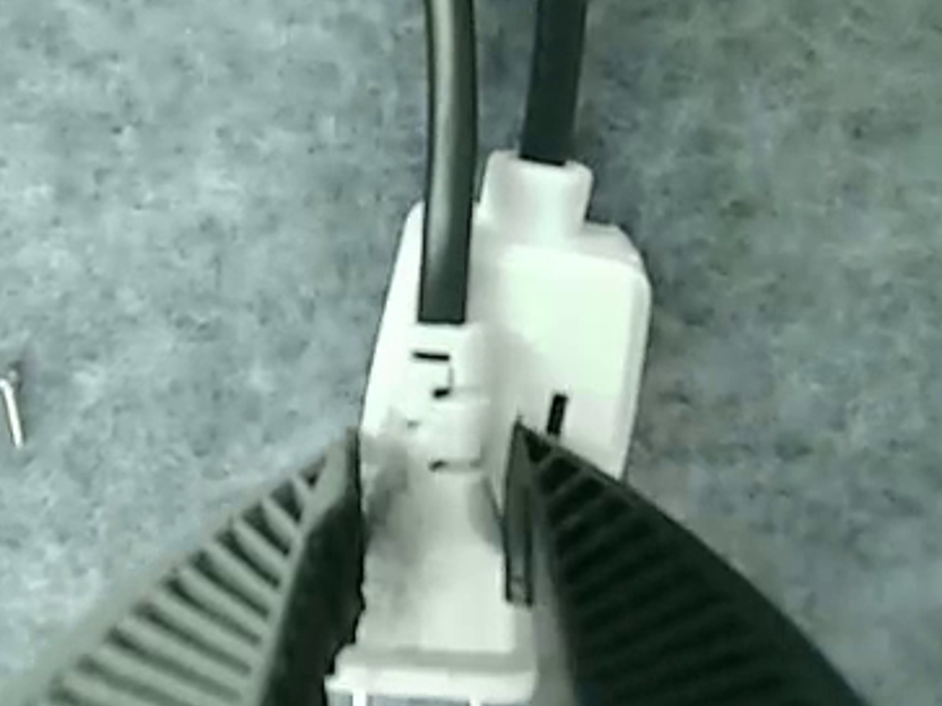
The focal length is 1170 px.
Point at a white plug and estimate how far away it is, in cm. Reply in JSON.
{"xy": [546, 351], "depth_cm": 12.6}
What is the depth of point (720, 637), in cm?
9.0
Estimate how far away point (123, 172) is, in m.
0.14
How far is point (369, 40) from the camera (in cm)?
13.4
